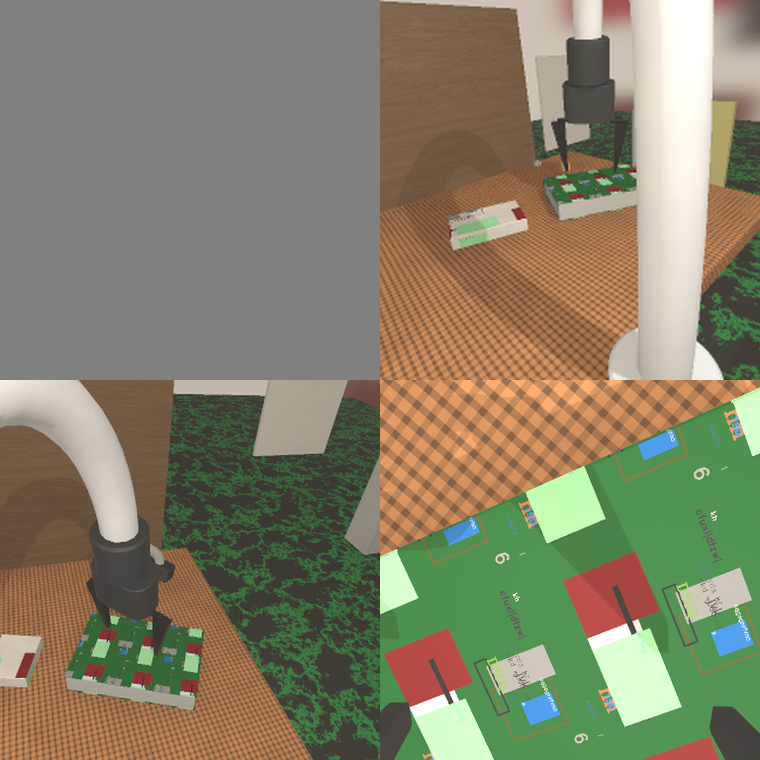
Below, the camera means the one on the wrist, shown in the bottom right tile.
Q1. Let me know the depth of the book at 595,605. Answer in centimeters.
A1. 12.1 cm.

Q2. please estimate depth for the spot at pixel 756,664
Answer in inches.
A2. 4.8 in.

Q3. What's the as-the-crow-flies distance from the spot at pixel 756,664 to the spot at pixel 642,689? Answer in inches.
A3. 1.6 in.

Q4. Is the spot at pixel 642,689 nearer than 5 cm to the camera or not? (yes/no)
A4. No.

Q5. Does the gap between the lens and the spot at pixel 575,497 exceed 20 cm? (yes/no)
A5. No.

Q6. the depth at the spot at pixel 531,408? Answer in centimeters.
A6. 14.5 cm.

